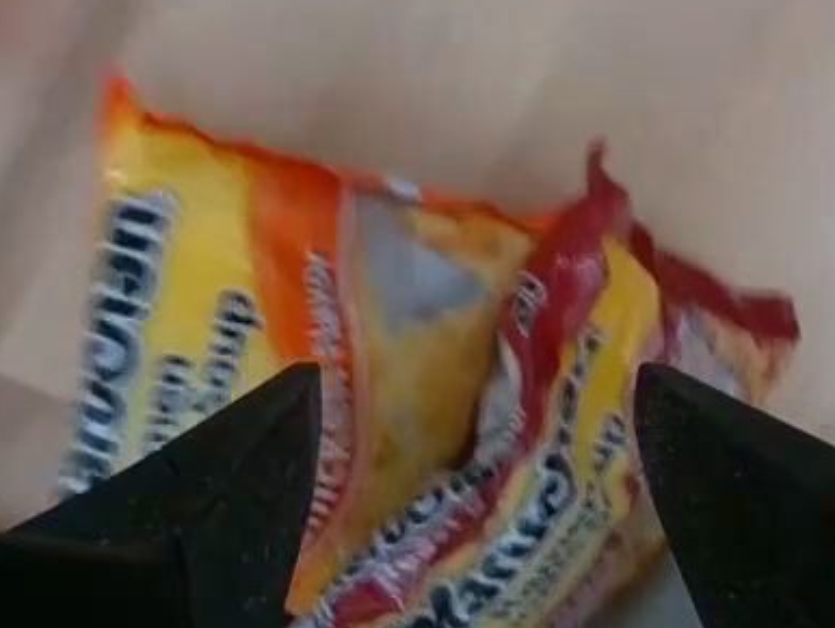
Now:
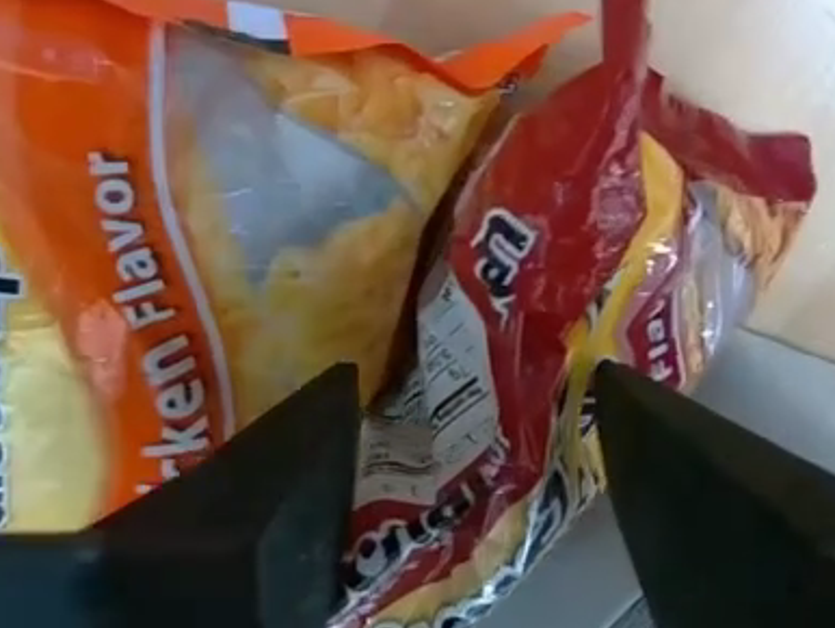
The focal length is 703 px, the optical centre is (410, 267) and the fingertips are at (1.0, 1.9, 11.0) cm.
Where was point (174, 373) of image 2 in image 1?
[334, 395]
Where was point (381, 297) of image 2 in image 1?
[470, 372]
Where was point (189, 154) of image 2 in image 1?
[359, 257]
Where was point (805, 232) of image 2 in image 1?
[800, 369]
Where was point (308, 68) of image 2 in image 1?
[433, 216]
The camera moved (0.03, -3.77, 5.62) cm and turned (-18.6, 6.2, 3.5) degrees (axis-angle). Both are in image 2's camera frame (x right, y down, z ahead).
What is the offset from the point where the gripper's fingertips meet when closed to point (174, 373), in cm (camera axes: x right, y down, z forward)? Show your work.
Same point in image 1: (334, 395)
Lens distortion: small
With the camera's turn undone = (334, 395) rotated by (18.6, -6.2, -3.5) degrees = (257, 172)
Parallax in y = 172 - 373 = -201 px
Pixels from centre = 172 - 267 = -95 px
Depth = (focal length * move down - pixels from centre * move ahead) / parallax = (703 * (-3.77) - (-95) * 5.62) / (-201) = (-2650.31 - (-533.9)) / (-201) = -2116.41 / (-201) = 10.5 cm
Right of the camera = (x - centre x) * depth / focal length = (174 - 410) * 10.5 / 703 = -3.5 cm
Down from the camera = (y - centre y) * depth / focal length = (373 - 267) * 10.5 / 703 = 1.6 cm
From the fingertips = (right, down, depth) - fingertips = (-3.5, 1.6, 10.5) - (1.0, 1.9, 11.0) = (-4.5, -0.3, -0.5) cm
Between the fingers? maybe
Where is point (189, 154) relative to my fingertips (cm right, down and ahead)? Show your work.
Same point in image 1: (359, 257)
Lens distortion: small
With the camera's turn undone = (359, 257) rotated by (18.6, -6.2, -3.5) degrees = (268, 23)
Parallax in y = 23 - 154 = -131 px
Pixels from centre = 23 - 267 = -244 px
Depth = (focal length * move down - pixels from centre * move ahead) / parallax = (703 * (-3.77) - (-244) * 5.62) / (-131) = (-2650.31 - (-1371.28)) / (-131) = -1279.03 / (-131) = 9.8 cm
Right of the camera = (x - centre x) * depth / focal length = (189 - 410) * 9.8 / 703 = -3.1 cm
Down from the camera = (y - centre y) * depth / focal length = (154 - 267) * 9.8 / 703 = -1.6 cm
From the fingertips = (right, down, depth) - fingertips = (-3.1, -1.6, 9.8) - (1.0, 1.9, 11.0) = (-4.1, -3.5, -1.2) cm
Between the fingers? no
